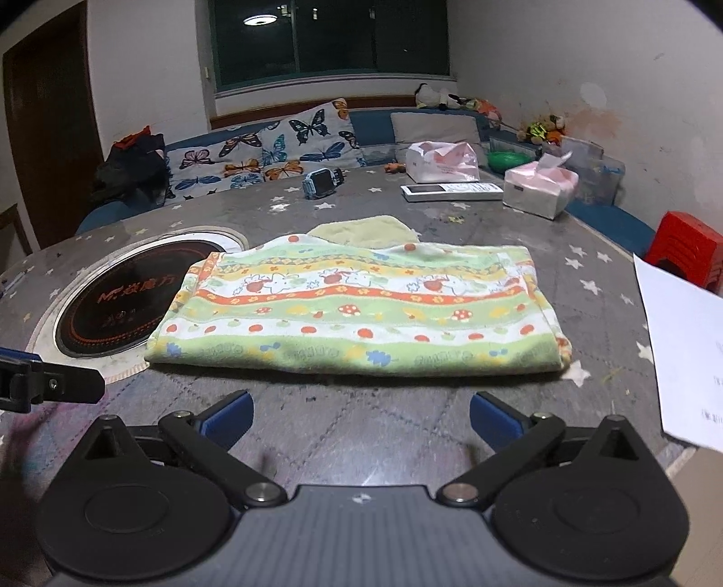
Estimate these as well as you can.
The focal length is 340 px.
- the spot at pixel (419, 324) camera distance: 9 inches
- the spot at pixel (403, 412) distance from viewpoint: 7 inches
- the spot at pixel (459, 323) distance from lens: 9 inches
- line length the spot at pixel (219, 271) to the spot at pixel (194, 523): 11 inches
- farther from lens, the spot at pixel (307, 214) or the spot at pixel (194, 523): The spot at pixel (307, 214)
- direct distance the spot at pixel (459, 323)–the spot at pixel (419, 324): 1 inch
- camera-to-spot at pixel (219, 271) distance: 12 inches
